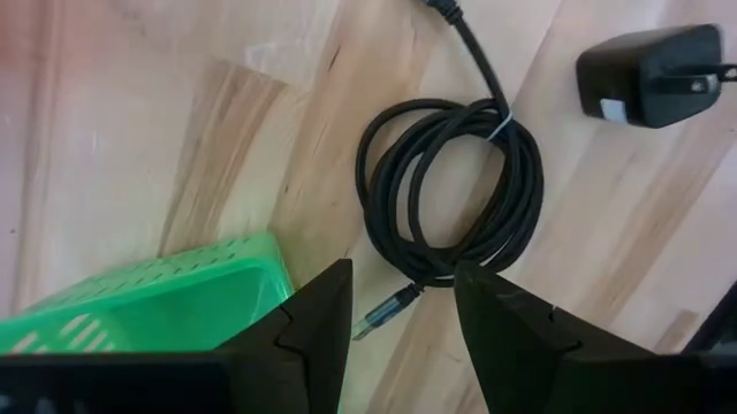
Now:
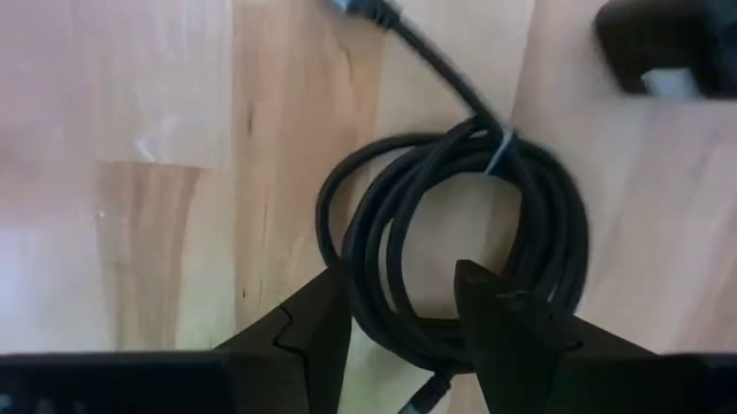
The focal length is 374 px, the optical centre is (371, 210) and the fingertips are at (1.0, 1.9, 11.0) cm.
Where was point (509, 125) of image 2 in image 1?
[510, 111]
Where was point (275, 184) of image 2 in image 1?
[337, 112]
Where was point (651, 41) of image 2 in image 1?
[609, 80]
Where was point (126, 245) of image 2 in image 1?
[209, 128]
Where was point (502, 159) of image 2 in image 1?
[501, 132]
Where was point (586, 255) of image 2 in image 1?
[537, 219]
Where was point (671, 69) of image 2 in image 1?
[614, 101]
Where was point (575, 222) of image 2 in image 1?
[535, 194]
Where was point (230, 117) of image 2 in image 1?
[321, 53]
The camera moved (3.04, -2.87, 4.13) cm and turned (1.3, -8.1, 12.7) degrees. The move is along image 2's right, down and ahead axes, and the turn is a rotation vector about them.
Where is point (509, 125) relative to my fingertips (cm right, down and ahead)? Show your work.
In image 1: (510, 111)
Lens distortion: small
Without the rotation = (510, 111) rotated by (-1.3, 8.1, -12.7) degrees = (546, 79)
Shift in y = 79 - 125 = -46 px
Pixels from centre = 79 - 210 = -131 px
Depth = (focal length · move down - pixels from centre · move ahead) / shift = (374 · (-2.87) - (-131) · 4.13) / (-46) = (-1073.38 - (-541.03)) / (-46) = -532.35 / (-46) = 11.6 cm
Right of the camera = (x - centre x) · depth / focal length = (509 - 371) · 11.6 / 374 = 4.3 cm
Down from the camera = (y - centre y) · depth / focal length = (125 - 210) · 11.6 / 374 = -2.6 cm
From the fingertips = (right, down, depth) - fingertips = (4.3, -2.6, 11.6) - (1.0, 1.9, 11.0) = (3.3, -4.5, 0.6) cm
Is that point where the fingertips would close? no
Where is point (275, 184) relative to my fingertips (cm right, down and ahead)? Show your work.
In image 1: (337, 112)
Lens distortion: small
Without the rotation = (337, 112) rotated by (-1.3, 8.1, -12.7) degrees = (370, 126)
Shift in x = 370 - 275 = 95 px
Pixels from centre = 370 - 371 = -1 px
Depth = (focal length · move right - pixels from centre · move ahead) / shift = (374 · 3.04 - (-1) · 4.13) / 95 = (1136.96 - (-4.13)) / 95 = 1141.09 / 95 = 12.0 cm
Right of the camera = (x - centre x) · depth / focal length = (275 - 371) · 12.0 / 374 = -3.1 cm
Down from the camera = (y - centre y) · depth / focal length = (184 - 210) · 12.0 / 374 = -0.8 cm
From the fingertips = (right, down, depth) - fingertips = (-3.1, -0.8, 12.0) - (1.0, 1.9, 11.0) = (-4.1, -2.7, 1.0) cm
Is that point where the fingertips would close? no
